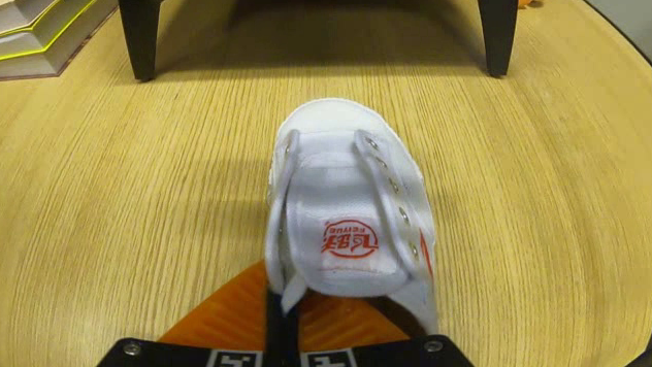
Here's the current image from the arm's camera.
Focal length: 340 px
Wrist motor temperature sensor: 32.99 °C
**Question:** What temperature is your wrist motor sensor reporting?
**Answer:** 32.99 °C

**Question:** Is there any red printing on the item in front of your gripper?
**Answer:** Yes, there is.

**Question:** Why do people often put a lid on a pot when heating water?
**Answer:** A lid keeps the heat in, so the water boils sooner.

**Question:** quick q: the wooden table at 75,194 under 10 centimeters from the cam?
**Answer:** No.

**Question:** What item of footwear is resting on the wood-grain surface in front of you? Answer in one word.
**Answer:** Shoe

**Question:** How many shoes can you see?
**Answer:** Just one.

